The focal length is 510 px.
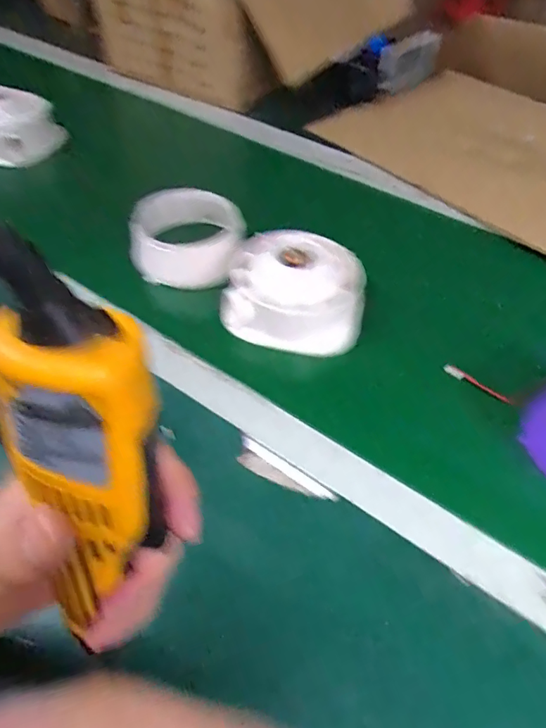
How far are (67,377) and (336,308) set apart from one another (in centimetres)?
39.0

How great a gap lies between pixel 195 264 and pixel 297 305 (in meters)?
0.153

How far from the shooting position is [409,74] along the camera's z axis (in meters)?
0.823

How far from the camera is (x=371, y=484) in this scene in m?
0.407

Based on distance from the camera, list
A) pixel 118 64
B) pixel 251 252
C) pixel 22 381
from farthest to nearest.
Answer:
pixel 118 64, pixel 251 252, pixel 22 381

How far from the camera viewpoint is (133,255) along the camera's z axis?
57.7cm

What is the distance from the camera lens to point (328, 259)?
1.654ft

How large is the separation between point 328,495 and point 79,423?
0.982 ft

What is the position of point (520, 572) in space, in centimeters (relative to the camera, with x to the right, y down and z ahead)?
(17.5, 14.8, 35.8)

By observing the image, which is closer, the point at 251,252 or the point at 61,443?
the point at 61,443

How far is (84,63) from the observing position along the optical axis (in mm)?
1271

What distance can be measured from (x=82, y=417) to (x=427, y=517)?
1.063ft

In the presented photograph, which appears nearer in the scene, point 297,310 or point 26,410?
point 26,410

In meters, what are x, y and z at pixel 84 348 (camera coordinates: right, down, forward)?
(-0.048, -0.004, 0.128)

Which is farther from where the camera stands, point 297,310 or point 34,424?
point 297,310

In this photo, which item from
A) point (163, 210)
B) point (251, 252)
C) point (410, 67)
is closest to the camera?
point (251, 252)

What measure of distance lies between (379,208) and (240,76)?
1.886 feet

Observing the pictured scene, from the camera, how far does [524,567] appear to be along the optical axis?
14.17 inches

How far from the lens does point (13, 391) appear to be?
0.128 metres

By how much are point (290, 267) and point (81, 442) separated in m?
0.389

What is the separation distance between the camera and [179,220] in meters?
0.631

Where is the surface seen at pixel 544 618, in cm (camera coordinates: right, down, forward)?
(18.6, 17.4, 34.6)

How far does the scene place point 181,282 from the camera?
0.589m
